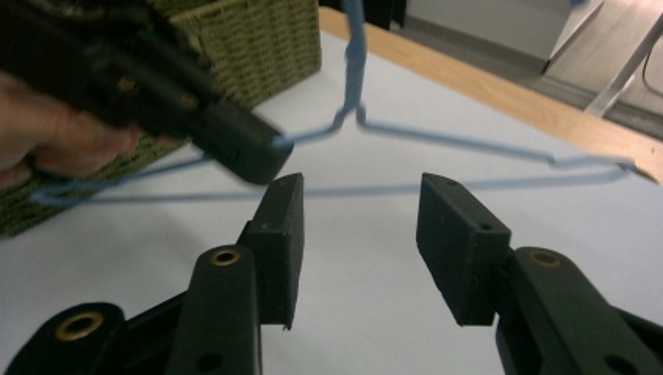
**Need depth of pixel (541, 47) from the camera. No need to be exact. Use a full sentence.**
The range from the camera to pixel (541, 47) is 1.50 m.

**What's the distance from my viewpoint to pixel (491, 41)? No need to be exact. Use a full sentence.**
The estimated depth of pixel (491, 41) from the camera is 1.64 m.

**how about pixel (55, 138), is it farther than 0.4 m from the camera**
Nope

**What's the depth of pixel (243, 71) in this frame? No need to be exact. Use a full sentence.**
The distance between the lens and pixel (243, 71) is 0.37 m.

**Which of pixel (527, 19) or pixel (218, 185) is the shorter distance from the camera? Use a full sentence.**
When pixel (527, 19) and pixel (218, 185) are compared by distance to the camera, the closer is pixel (218, 185).

**Is pixel (57, 94) more than 0.21 m from where the picture was taken?**
Nope

